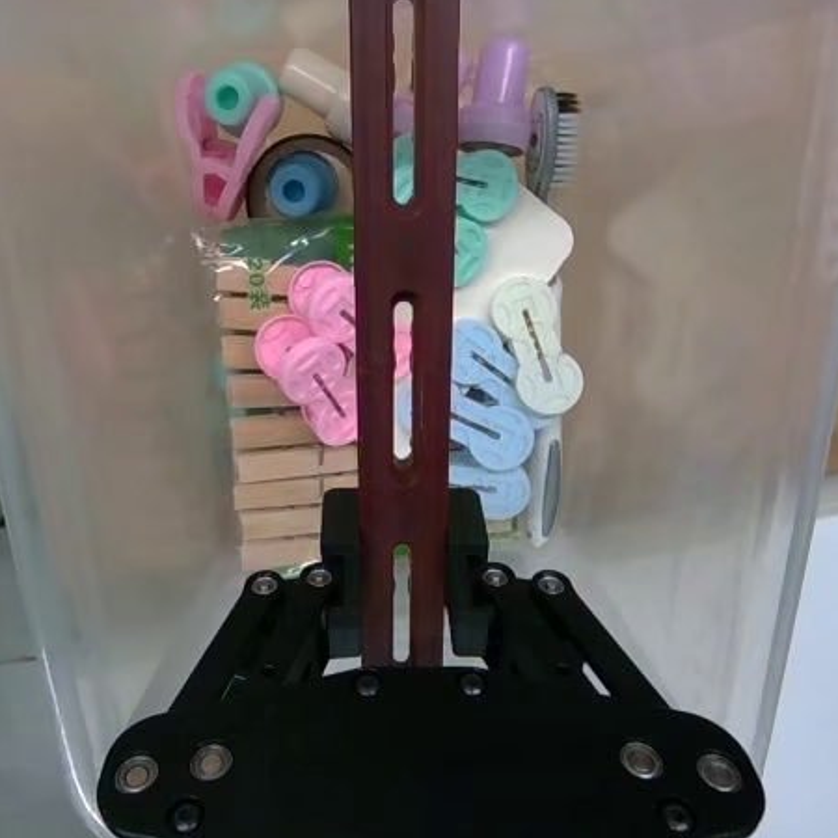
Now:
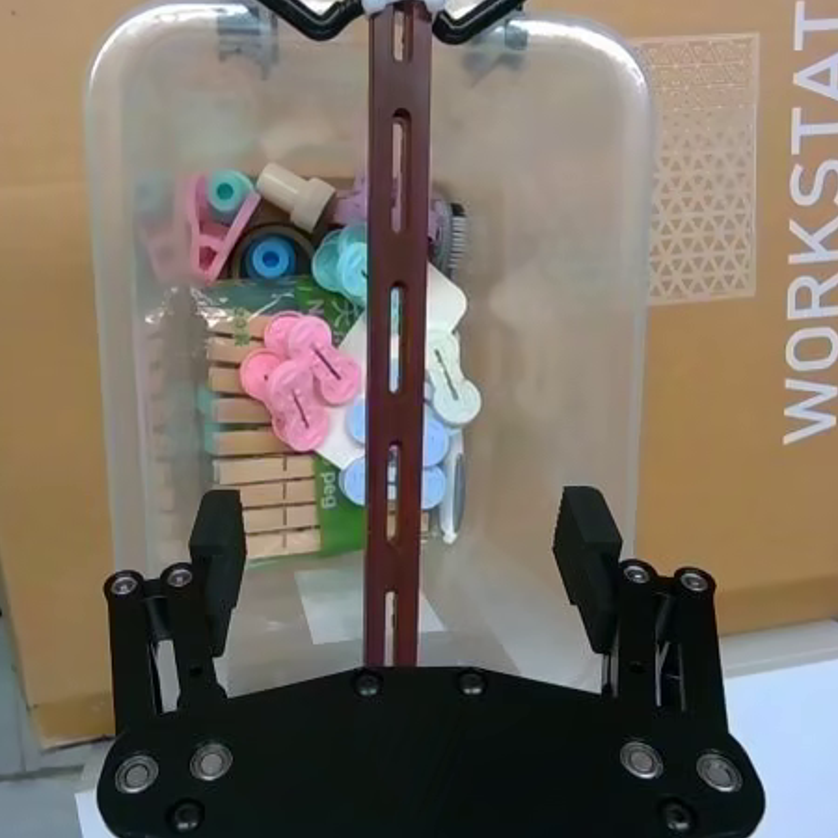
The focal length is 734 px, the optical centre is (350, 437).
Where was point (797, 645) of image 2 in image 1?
[829, 497]
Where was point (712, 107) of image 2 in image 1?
out of view
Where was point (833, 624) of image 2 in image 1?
out of view
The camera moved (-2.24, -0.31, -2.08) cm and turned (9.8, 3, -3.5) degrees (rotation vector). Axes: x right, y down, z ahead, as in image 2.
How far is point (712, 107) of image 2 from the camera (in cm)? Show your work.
Match in image 1: out of view, so can't triangulate
Depth ≈ 41.4 cm
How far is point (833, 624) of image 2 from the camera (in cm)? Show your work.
Match in image 1: out of view, so can't triangulate
Depth ≈ 48.9 cm
